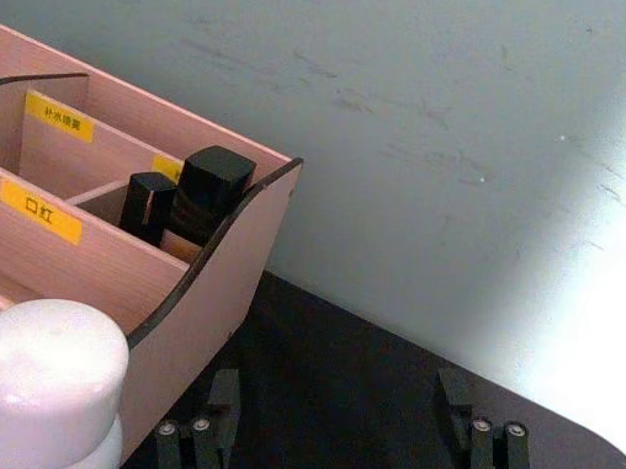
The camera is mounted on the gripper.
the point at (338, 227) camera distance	429 millimetres
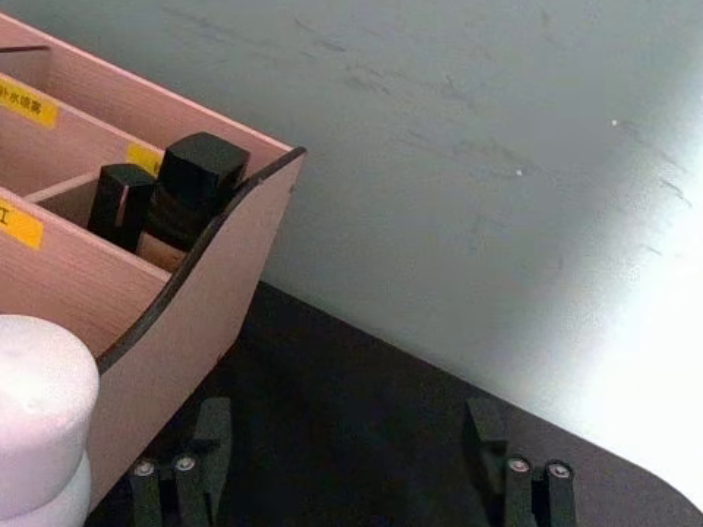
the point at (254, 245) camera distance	300 millimetres
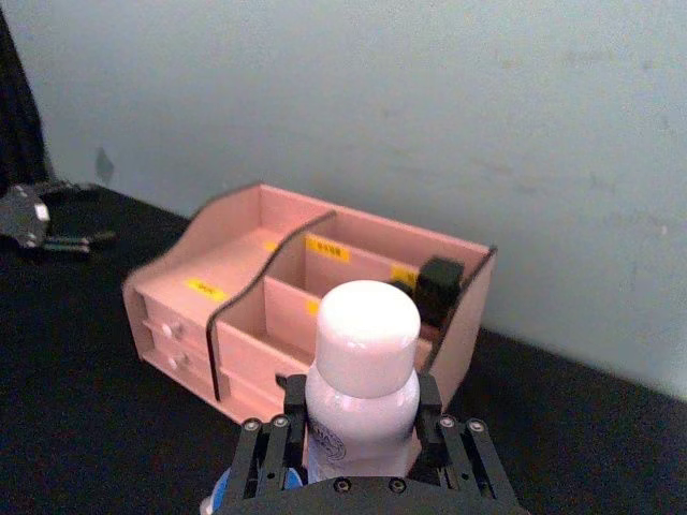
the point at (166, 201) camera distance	763 millimetres
